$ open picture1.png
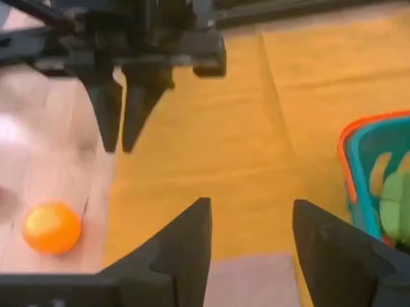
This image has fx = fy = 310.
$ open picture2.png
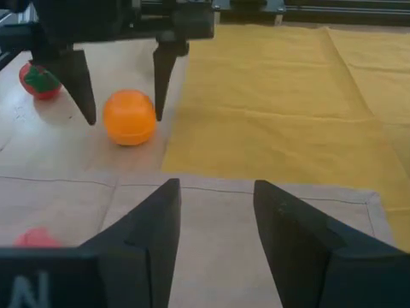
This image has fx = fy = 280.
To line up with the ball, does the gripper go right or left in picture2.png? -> left
